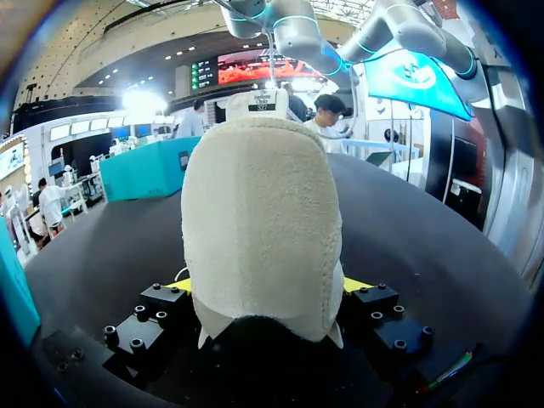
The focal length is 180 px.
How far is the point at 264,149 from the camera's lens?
0.169 ft

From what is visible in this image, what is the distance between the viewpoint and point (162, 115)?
15.572 feet

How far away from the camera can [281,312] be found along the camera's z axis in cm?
5.2

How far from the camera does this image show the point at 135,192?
397mm

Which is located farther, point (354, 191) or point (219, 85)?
point (219, 85)

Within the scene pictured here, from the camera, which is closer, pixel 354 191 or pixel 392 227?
pixel 392 227

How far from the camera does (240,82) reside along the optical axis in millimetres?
4655

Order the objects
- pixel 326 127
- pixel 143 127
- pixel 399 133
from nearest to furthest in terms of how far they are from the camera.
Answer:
pixel 326 127, pixel 399 133, pixel 143 127

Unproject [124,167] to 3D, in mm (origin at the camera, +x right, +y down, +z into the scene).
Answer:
(-402, -111, 367)

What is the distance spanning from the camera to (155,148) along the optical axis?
344 mm

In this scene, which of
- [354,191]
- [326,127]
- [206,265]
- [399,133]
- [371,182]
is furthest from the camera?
[399,133]

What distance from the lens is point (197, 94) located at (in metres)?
4.87

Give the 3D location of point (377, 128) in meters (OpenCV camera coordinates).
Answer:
(2.532, -1.872, 3.388)

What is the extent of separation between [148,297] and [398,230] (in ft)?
0.88

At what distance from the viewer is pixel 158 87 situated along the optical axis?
14.043 ft

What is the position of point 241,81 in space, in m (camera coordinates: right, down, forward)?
(-0.906, -4.048, 4.646)

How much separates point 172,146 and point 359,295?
0.49 meters

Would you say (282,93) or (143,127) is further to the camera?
(143,127)

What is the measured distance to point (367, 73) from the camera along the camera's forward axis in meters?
0.90

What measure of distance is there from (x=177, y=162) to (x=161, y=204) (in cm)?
13.7

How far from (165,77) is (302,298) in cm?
729.1

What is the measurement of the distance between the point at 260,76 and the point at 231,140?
6060mm

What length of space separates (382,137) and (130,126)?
22.943ft
